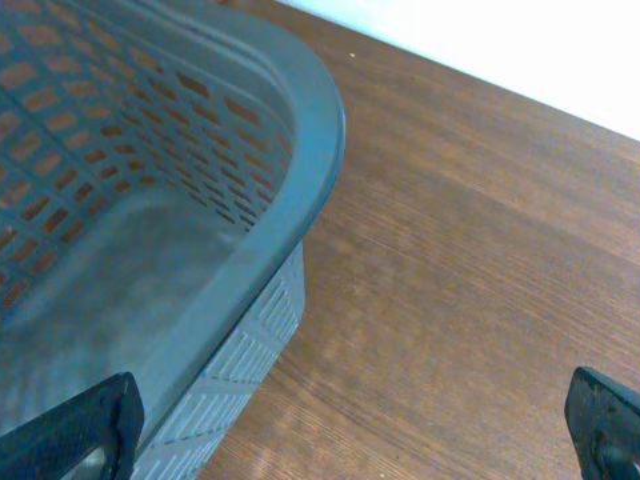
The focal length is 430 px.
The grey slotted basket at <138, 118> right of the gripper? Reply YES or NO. NO
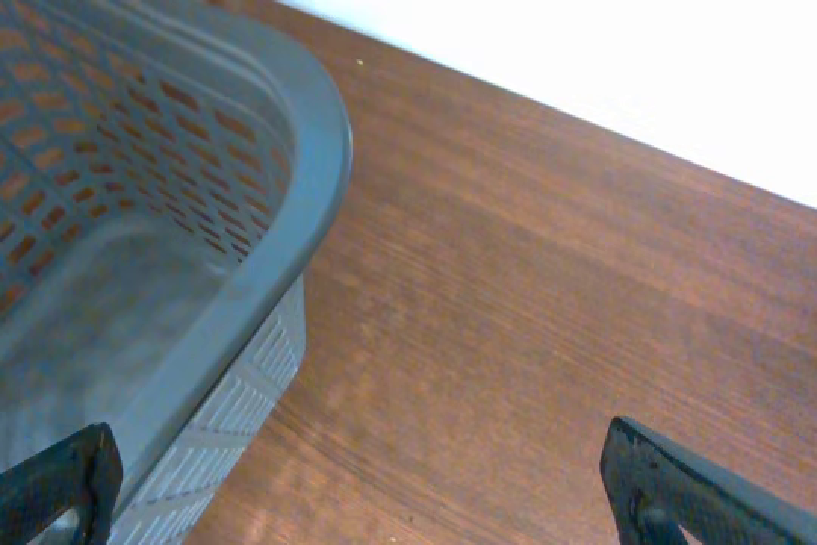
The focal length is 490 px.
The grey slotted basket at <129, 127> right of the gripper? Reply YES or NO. NO
